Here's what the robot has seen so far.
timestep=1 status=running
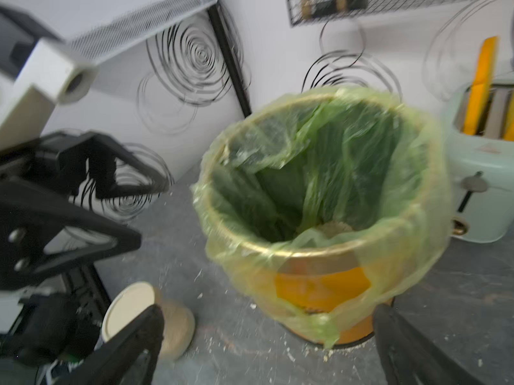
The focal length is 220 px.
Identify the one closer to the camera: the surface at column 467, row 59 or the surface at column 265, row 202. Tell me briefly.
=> The surface at column 265, row 202, I think.
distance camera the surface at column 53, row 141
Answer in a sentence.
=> That's 190 mm.
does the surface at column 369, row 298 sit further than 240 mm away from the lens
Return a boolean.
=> False
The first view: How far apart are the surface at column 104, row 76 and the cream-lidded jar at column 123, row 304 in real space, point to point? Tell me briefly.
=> Roughly 542 mm in a straight line.
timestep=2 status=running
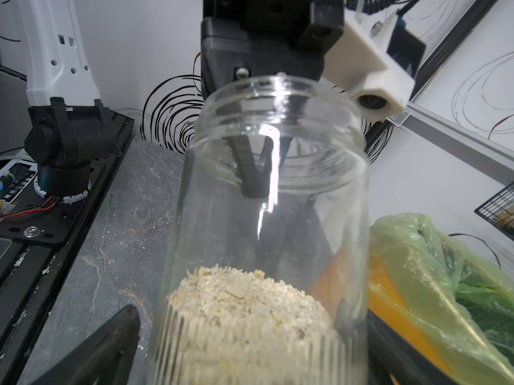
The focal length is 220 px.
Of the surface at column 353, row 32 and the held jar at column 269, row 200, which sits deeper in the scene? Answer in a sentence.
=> I think the surface at column 353, row 32.
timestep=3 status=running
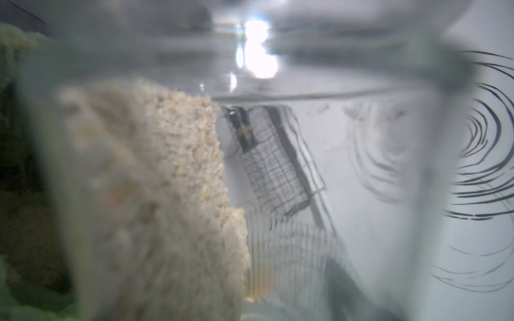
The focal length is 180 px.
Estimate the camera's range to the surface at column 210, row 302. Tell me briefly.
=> About 157 mm from the camera.
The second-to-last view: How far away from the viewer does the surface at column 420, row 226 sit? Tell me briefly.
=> Around 246 mm.
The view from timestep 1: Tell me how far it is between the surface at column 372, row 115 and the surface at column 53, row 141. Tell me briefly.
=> Straight line: 311 mm.
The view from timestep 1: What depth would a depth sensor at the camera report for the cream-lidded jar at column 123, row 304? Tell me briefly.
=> Depth: 332 mm.
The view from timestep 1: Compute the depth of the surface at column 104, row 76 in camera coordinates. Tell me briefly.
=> About 583 mm.
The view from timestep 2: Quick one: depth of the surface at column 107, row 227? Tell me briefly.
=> Looks like 334 mm.
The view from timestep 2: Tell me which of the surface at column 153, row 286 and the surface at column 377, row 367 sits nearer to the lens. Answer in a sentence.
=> The surface at column 377, row 367 is the nearer one.
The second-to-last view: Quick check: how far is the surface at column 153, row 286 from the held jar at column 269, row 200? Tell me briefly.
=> Straight line: 321 mm.
